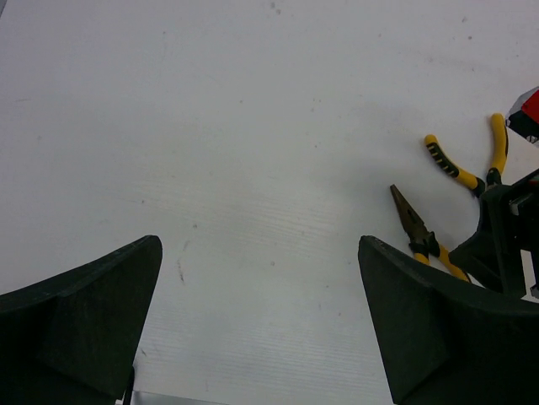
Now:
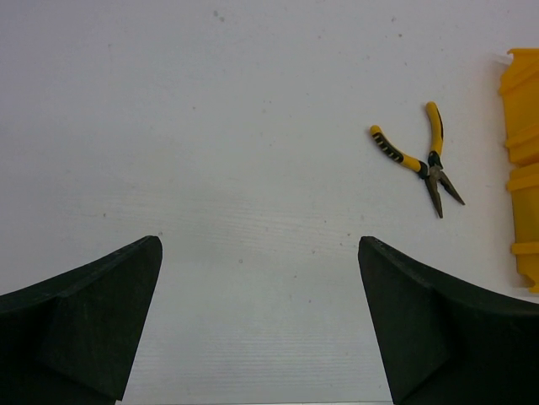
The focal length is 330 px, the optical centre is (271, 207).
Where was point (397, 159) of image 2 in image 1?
[451, 174]
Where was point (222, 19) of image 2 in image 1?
[279, 12]
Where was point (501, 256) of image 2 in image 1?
out of view
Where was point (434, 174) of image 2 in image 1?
[492, 193]
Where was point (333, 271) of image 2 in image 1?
hidden
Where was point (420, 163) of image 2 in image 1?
[477, 180]
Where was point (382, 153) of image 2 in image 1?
[436, 166]
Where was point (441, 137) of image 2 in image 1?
[505, 154]
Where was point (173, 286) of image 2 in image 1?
[203, 281]
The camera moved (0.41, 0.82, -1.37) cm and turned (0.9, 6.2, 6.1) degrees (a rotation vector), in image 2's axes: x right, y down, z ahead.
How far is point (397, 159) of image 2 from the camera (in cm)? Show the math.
In image 1: (451, 174)
Lens distortion: small
With the camera's turn undone = (451, 174) rotated by (-0.9, -6.2, -6.1) degrees = (403, 165)
Shift in x = 403 − 397 = 6 px, too small to triangulate
Depth ≈ 42.4 cm
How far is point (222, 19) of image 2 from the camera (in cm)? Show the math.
In image 1: (279, 12)
Lens distortion: small
With the camera's turn undone = (279, 12) rotated by (-0.9, -6.2, -6.1) degrees = (223, 20)
Shift in x = 223 − 222 = 1 px, too small to triangulate
Depth ≈ 42.2 cm
